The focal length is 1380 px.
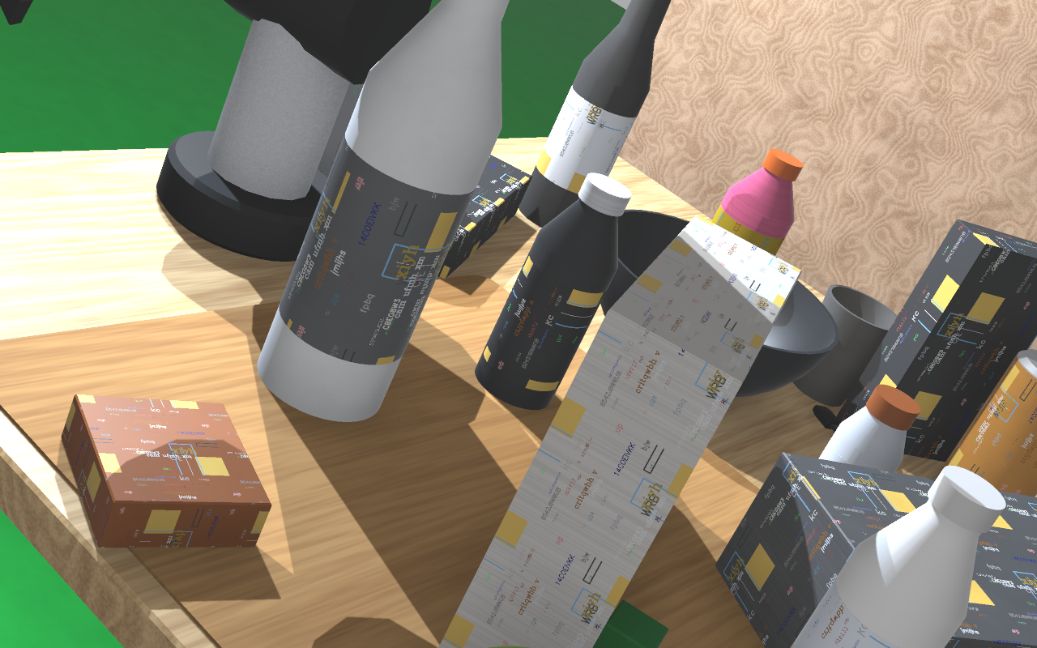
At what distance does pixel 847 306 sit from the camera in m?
1.11

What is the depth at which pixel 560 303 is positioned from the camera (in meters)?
0.85

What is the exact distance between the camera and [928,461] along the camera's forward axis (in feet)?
3.54

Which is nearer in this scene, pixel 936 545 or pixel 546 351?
pixel 936 545

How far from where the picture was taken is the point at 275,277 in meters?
0.90

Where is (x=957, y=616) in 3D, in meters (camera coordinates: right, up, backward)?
(0.192, -0.128, -0.605)

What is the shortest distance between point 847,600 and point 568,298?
29.3 centimetres

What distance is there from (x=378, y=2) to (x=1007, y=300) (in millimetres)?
506

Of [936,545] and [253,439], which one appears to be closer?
[936,545]

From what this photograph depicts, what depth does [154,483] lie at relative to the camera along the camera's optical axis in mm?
624

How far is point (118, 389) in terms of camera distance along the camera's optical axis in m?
0.72

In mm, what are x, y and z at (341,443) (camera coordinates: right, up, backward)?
(-98, -66, -764)

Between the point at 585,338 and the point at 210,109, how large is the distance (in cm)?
223.1

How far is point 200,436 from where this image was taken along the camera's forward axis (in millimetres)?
669

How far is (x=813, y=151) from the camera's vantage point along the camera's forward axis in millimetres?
1307

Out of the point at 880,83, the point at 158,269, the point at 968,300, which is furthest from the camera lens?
the point at 880,83

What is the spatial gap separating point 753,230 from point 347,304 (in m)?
0.47
